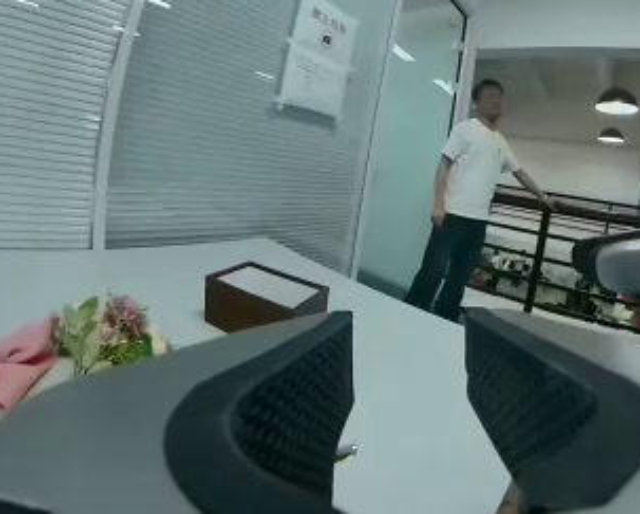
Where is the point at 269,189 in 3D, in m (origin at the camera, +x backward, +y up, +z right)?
(-1.210, 0.246, -0.195)

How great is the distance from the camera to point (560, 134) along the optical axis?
3.433 meters

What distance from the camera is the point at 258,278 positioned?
71.6cm

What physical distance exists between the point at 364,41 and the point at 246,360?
1.522 metres

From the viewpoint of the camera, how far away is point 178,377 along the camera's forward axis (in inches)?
2.91

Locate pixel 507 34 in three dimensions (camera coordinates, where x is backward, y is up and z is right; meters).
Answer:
(-1.756, 1.686, 1.406)

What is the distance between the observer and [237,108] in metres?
1.010

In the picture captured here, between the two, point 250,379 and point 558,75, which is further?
point 558,75

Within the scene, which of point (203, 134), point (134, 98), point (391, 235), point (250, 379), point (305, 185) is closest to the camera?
point (250, 379)

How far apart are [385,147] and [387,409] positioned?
1.497 meters

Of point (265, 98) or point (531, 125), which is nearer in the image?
point (265, 98)

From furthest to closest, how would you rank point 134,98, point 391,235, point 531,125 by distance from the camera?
point 531,125, point 391,235, point 134,98

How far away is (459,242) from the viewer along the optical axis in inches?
79.50

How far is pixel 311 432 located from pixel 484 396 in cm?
5.1

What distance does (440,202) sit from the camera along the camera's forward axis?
1.920 m

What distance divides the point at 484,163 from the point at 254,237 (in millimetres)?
1476

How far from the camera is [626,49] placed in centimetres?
119.8

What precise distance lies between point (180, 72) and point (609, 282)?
1.078 m

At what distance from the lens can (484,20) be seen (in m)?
1.846

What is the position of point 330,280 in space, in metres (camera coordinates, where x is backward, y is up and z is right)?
(-0.934, -0.066, 0.029)

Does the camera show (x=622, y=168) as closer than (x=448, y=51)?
No

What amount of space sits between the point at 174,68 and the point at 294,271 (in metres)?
0.693

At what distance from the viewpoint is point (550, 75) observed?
3.071m
